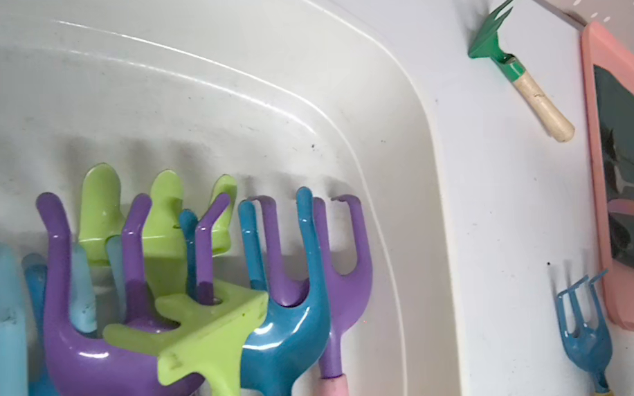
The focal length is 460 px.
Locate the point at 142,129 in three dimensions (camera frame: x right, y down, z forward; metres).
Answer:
(-0.091, -0.034, 0.261)

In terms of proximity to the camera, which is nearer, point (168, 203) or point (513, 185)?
point (168, 203)

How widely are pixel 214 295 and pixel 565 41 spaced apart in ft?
1.764

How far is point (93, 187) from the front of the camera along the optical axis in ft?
0.730

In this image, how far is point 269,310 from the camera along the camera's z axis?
24.9cm

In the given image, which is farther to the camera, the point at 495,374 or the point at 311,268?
the point at 495,374

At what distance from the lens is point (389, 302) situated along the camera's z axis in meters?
0.284

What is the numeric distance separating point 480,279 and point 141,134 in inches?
10.97

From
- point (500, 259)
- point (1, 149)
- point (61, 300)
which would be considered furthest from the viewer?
point (500, 259)

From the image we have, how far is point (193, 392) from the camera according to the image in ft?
0.734

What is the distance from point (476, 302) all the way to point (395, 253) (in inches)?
5.14

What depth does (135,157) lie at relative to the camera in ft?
0.838

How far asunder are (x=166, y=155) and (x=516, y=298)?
314 millimetres

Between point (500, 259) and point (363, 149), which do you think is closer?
point (363, 149)

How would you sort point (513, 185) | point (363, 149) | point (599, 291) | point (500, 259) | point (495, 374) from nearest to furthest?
point (363, 149)
point (495, 374)
point (500, 259)
point (513, 185)
point (599, 291)

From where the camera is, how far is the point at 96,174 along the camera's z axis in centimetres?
22.2

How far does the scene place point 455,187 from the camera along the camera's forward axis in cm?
39.0

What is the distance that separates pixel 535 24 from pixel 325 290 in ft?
1.446

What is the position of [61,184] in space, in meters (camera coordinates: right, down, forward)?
(-0.119, -0.006, 0.236)

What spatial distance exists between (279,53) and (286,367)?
165 millimetres

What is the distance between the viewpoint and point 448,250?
0.255 meters

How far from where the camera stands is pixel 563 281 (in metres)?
0.448

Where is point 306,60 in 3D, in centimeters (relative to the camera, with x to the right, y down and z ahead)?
(-0.5, -7.5, 28.0)
